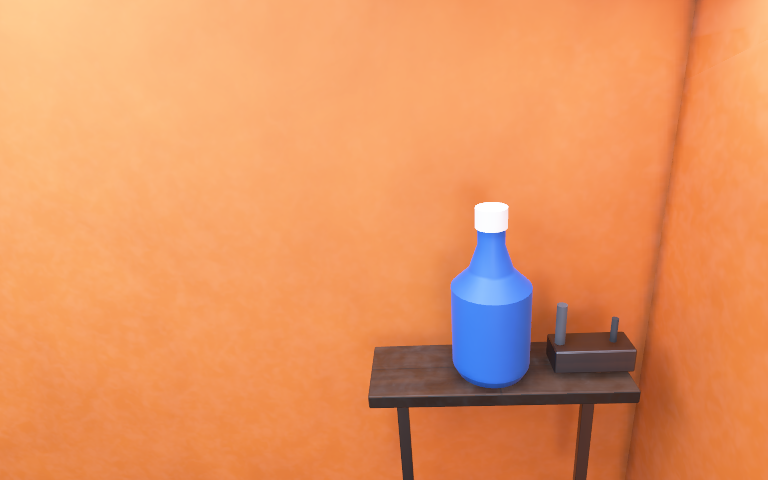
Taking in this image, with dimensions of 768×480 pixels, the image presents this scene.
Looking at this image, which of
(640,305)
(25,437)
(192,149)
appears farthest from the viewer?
(25,437)

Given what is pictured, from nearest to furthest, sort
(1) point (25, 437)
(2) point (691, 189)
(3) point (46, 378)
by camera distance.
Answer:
(2) point (691, 189), (3) point (46, 378), (1) point (25, 437)

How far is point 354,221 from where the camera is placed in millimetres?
1214

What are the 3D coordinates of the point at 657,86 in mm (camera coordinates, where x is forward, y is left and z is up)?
(1052, -604, 339)

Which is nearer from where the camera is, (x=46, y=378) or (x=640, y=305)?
(x=640, y=305)

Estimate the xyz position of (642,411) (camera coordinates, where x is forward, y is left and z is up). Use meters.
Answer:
(1.332, -0.723, -0.480)

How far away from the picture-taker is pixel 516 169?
44.86 inches

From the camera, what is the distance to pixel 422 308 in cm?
129.7

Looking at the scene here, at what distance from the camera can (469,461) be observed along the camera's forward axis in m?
1.49

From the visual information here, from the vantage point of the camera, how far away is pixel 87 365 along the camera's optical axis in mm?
1439

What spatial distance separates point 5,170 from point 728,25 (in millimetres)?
1659

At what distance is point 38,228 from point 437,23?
1155mm

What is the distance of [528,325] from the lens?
1.05 meters

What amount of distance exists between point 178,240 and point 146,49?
1.544ft

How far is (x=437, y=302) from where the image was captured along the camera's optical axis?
1287 mm

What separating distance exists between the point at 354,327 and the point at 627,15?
0.99 meters

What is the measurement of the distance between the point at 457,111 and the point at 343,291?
21.76 inches

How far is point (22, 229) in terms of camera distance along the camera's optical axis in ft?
4.20

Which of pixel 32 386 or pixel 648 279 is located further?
pixel 32 386

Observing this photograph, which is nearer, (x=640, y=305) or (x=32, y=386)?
(x=640, y=305)

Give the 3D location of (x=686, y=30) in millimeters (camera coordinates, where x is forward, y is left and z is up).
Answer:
(1008, -640, 443)

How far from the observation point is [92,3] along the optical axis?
1057 millimetres

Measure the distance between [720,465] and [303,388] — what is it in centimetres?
103.3
